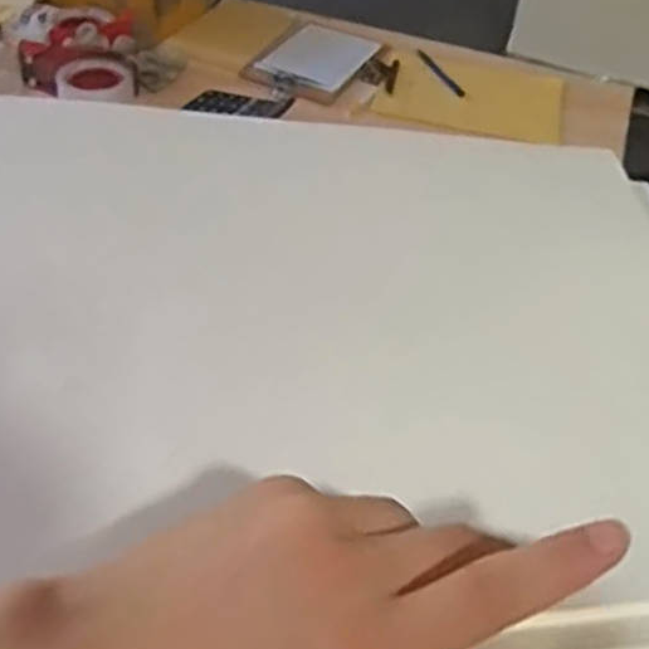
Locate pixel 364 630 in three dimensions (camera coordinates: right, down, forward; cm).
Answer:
(1.3, 9.1, 29.9)

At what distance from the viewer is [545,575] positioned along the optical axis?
0.984ft

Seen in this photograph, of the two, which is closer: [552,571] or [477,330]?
[552,571]

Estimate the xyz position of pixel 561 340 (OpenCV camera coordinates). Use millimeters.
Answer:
(134, 8, 519)

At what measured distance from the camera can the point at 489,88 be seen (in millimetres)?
1284

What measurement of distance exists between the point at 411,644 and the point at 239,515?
0.066 metres

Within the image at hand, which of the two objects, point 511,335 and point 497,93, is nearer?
point 511,335

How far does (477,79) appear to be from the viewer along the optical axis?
4.281 ft

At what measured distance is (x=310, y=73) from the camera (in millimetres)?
1254

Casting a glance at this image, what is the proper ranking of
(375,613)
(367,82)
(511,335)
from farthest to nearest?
1. (367,82)
2. (511,335)
3. (375,613)

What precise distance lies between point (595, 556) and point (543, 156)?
36.3 cm

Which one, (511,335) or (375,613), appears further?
(511,335)

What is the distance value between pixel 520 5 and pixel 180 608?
2.691 metres

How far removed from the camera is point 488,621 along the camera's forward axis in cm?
29.7

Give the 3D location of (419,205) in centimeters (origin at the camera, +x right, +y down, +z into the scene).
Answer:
(5.9, -7.5, 56.4)

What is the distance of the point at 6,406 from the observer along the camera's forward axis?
45.1cm

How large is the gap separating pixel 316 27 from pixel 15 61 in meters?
0.443

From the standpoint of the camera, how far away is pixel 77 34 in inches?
46.54

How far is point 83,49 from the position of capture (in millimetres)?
1160

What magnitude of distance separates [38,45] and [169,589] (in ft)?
3.424

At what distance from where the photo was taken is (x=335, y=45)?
1.318 metres

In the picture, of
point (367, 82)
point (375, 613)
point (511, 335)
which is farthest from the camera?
point (367, 82)

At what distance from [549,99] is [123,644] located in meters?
1.134
